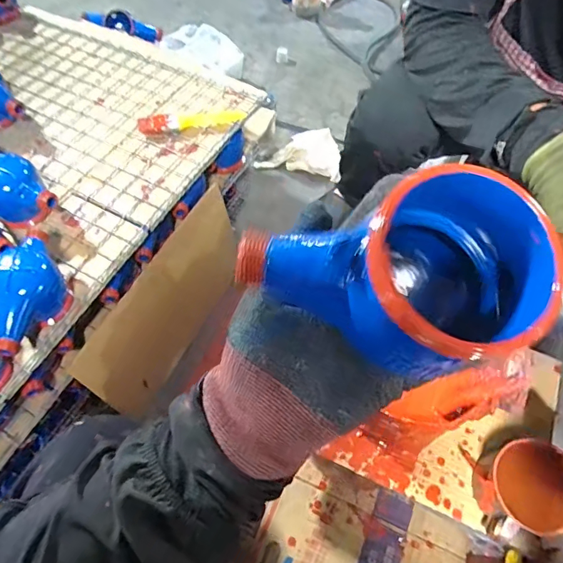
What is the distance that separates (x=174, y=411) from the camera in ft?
0.835

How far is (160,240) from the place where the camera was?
27.15 inches

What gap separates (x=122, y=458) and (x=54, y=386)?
1.477 feet

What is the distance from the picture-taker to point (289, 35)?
140.5cm

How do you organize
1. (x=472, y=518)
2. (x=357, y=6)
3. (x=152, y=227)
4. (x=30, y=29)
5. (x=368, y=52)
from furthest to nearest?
(x=357, y=6) → (x=368, y=52) → (x=30, y=29) → (x=152, y=227) → (x=472, y=518)

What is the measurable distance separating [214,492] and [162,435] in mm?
44

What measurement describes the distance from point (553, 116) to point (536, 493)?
39.8cm

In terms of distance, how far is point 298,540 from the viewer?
69.7 centimetres

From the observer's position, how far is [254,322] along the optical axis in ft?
0.763

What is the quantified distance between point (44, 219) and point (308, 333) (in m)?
0.566

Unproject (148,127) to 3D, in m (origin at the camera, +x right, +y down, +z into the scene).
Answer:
(-0.225, -0.261, 0.748)

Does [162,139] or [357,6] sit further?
[357,6]

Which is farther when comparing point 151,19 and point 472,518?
point 151,19

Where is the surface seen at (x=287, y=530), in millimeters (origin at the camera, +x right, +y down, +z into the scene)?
(9, 396, 705)

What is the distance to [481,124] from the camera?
0.491 metres

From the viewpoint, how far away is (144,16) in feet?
4.763

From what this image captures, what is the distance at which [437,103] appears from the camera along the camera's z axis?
529 millimetres

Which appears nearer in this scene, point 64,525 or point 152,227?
point 64,525

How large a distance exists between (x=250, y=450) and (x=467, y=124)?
44.5 centimetres

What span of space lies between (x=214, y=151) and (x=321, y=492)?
589 millimetres

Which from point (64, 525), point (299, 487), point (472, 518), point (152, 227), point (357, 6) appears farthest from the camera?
point (357, 6)

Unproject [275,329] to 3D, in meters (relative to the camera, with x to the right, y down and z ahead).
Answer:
(-0.003, 0.025, 0.232)

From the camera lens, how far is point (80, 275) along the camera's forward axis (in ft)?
2.022
